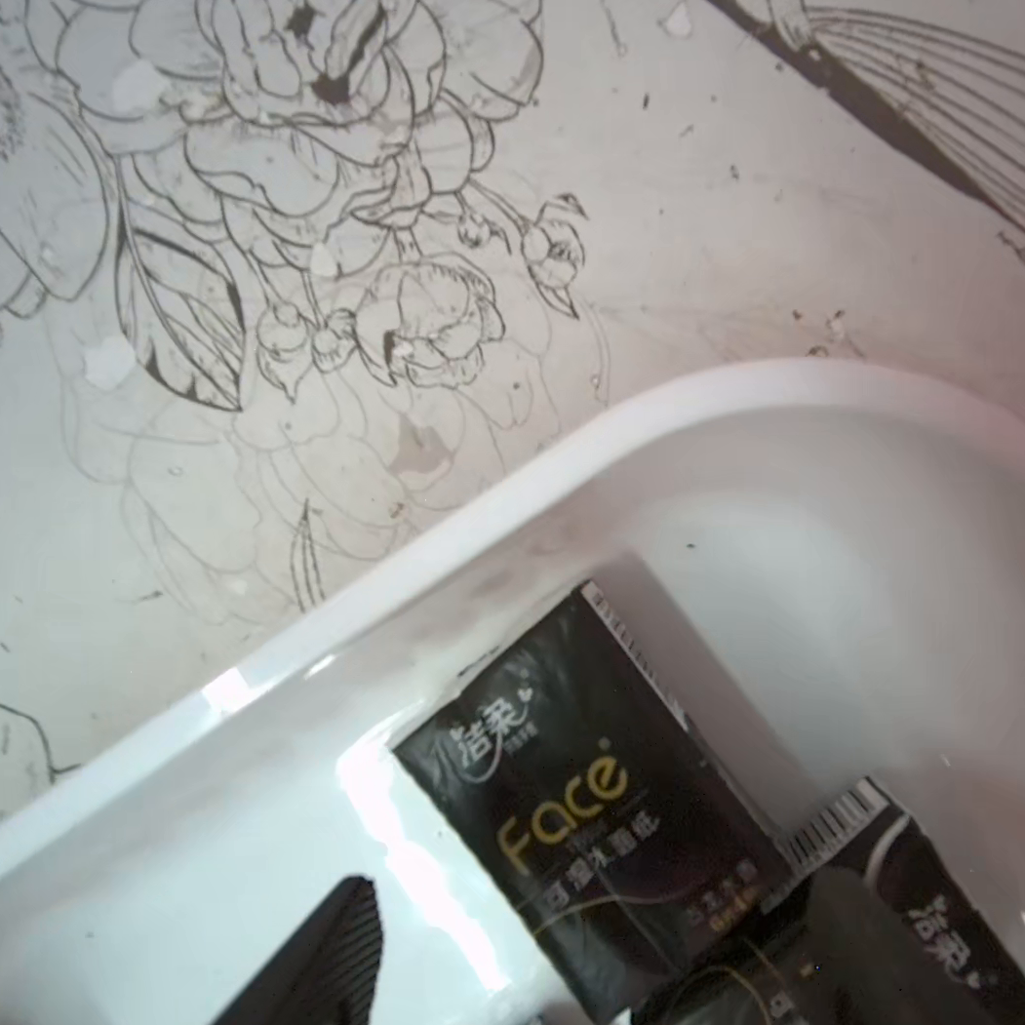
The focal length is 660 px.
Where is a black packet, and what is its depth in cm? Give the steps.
Position in the image: (563, 765)
Edge pixels: (490, 663), (705, 952)
Apparent size = √((705 - 490)² + (952 - 663)²) = 360 px
Physical size ≈ 6.3 cm
Depth = focal length × physical size / apparent size = 660 × 6.3 / 360 = 11.6 cm
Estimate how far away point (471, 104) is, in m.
0.145
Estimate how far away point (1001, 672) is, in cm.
14.3
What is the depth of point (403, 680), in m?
0.143
